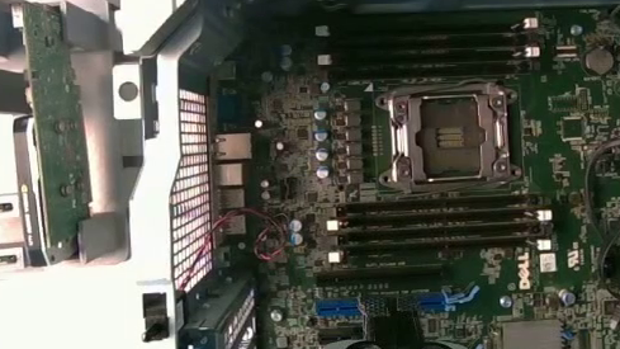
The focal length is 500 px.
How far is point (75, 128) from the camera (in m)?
0.339
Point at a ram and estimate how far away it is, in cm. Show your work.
Pixel: (53, 128)
Edge pixels: (46, 5), (72, 257)
Size in the image = √((72 − 46)² + (257 − 5)²) = 253 px
Physical size ≈ 16.3 cm
Distance = focal length × physical size ÷ size in the image = 500 × 16.3 ÷ 253 = 32.2 cm
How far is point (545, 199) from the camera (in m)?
0.352
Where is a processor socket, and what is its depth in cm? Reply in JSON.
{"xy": [450, 137], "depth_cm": 36.2}
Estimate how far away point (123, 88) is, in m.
0.227
